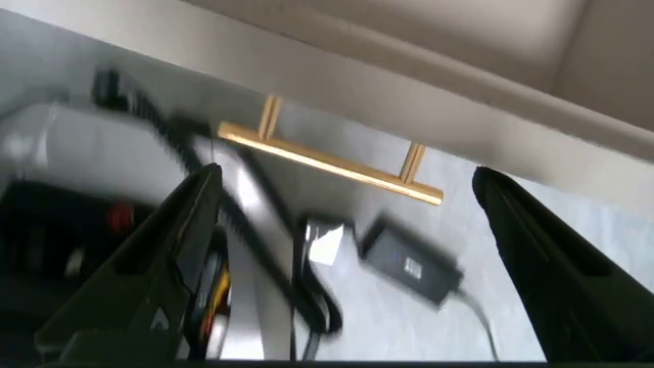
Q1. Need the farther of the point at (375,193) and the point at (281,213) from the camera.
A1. The point at (375,193).

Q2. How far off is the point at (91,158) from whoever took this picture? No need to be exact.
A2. 413 millimetres.

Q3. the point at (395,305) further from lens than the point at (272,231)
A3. Yes.

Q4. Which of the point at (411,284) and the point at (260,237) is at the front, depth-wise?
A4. The point at (260,237).

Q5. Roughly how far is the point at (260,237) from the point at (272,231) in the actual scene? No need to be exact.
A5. 18 millimetres.

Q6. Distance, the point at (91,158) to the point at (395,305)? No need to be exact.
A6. 616 millimetres.

